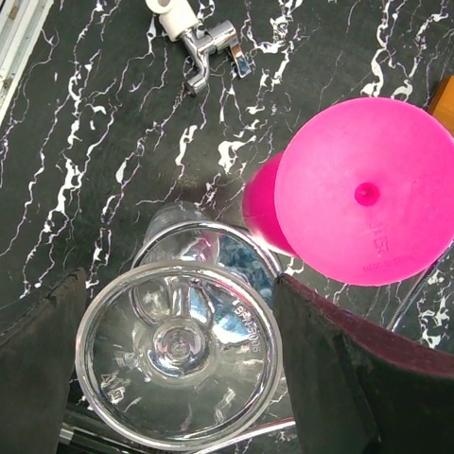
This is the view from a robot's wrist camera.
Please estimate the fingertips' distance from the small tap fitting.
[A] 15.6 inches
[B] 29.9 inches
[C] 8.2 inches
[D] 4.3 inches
[A]
